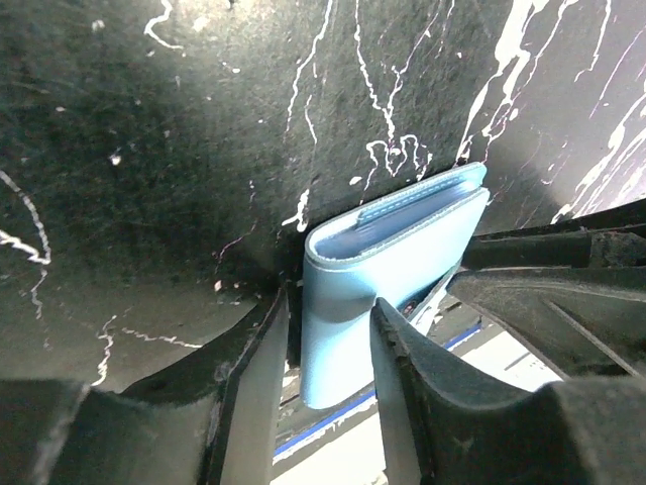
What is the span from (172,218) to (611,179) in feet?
1.016

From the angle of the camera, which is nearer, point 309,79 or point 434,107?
point 309,79

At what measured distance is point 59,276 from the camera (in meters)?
0.093

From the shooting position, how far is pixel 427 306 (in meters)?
0.174

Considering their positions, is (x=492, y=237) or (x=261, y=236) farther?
(x=492, y=237)

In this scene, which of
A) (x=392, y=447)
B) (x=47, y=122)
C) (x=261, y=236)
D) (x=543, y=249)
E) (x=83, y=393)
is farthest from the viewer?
(x=543, y=249)

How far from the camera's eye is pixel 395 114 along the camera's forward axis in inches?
4.73

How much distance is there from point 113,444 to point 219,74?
6.6cm

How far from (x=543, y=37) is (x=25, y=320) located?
163 millimetres

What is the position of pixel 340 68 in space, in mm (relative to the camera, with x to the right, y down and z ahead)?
(4, -39, 99)

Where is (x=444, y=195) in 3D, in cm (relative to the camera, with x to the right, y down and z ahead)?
(4.3, -1.7, 15.4)

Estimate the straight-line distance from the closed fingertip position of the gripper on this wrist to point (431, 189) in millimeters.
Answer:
53

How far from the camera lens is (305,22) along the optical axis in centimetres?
8.6

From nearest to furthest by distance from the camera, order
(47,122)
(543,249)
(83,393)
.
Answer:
1. (83,393)
2. (47,122)
3. (543,249)

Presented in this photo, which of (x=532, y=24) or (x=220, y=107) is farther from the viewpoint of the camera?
(x=532, y=24)

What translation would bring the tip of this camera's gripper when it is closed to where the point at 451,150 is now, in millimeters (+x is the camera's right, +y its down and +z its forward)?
(43, -51, 0)

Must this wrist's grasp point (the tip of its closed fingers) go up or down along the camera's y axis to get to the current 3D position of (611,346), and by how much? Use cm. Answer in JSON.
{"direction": "down", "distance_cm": 2.0}

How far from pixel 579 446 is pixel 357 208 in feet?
0.365

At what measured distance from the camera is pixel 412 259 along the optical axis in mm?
145

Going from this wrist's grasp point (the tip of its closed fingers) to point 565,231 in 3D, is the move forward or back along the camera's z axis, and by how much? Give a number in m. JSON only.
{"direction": "forward", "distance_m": 0.026}

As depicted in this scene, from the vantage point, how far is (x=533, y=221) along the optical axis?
0.852 feet

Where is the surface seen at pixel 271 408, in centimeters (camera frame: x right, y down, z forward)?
(-1.4, 4.5, 11.8)

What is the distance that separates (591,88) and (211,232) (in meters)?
0.170

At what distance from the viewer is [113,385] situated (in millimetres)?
130

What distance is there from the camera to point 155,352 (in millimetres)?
131

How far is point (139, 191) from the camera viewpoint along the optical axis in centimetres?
9.0

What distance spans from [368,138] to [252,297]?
62 millimetres
